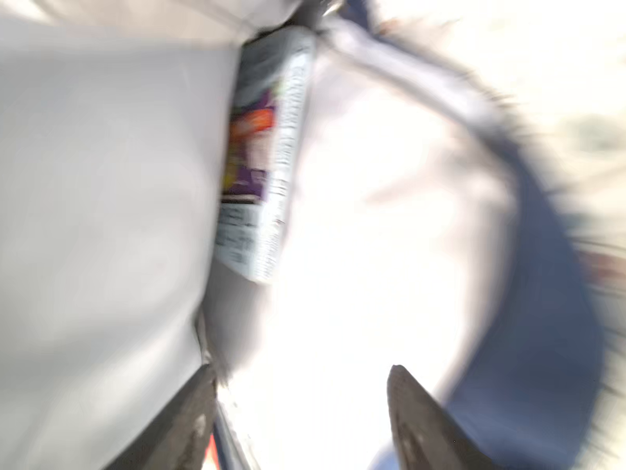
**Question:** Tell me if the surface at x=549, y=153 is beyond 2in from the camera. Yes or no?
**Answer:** yes

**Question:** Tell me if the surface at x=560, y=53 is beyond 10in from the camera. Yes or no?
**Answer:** no

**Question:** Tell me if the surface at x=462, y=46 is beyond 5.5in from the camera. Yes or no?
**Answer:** yes

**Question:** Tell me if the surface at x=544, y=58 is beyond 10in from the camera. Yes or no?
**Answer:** no

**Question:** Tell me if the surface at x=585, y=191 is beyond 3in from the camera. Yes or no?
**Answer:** yes

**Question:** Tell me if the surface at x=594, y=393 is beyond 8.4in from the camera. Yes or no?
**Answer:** no

